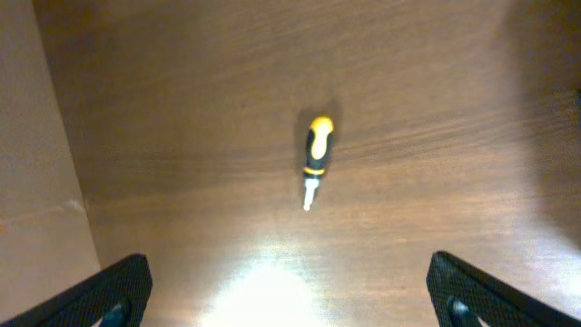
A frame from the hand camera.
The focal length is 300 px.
In the depth comparison of the spot at <469, 272> and the spot at <125, 252>, the closer one is the spot at <469, 272>.
In the depth comparison of the spot at <449, 249> and the spot at <159, 209>, the closer one is the spot at <449, 249>.
In the depth comparison of the spot at <128, 282> and the spot at <60, 235>, the closer one is the spot at <128, 282>.
From the lens, the spot at <397, 84> is about 332 millimeters away.
In the real scene, the spot at <128, 282> and the spot at <449, 249> are separated by 351 millimeters, point to point.
